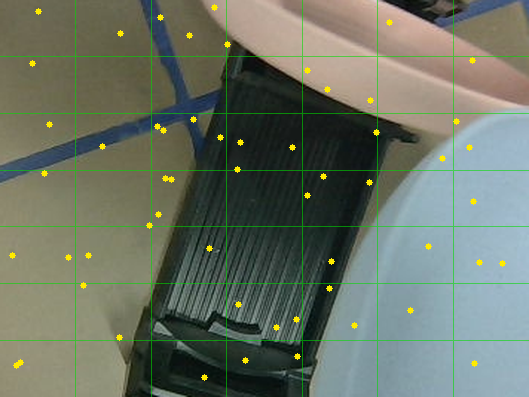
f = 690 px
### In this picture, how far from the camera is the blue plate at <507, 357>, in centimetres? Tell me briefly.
About 21.6cm from the camera.

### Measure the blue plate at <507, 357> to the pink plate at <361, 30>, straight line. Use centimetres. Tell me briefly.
~22.9cm

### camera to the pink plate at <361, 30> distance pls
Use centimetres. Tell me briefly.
The pink plate at <361, 30> sits about 39.2cm away.

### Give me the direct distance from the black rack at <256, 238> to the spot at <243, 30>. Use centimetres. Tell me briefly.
Straight line: 15.7cm.

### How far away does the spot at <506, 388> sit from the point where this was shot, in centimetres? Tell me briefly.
The depth is 21.5cm.

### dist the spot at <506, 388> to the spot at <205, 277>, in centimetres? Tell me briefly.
Somewhere around 22.8cm.

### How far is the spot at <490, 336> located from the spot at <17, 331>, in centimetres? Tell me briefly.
roughly 31.4cm

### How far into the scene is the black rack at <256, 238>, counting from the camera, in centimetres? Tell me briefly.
The black rack at <256, 238> sits about 41.8cm away.

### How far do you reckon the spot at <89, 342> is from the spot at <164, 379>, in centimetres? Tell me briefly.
They're about 7.3cm apart.

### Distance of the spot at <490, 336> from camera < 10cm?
No

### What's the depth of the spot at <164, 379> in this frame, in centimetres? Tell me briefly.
Close to 38.7cm.

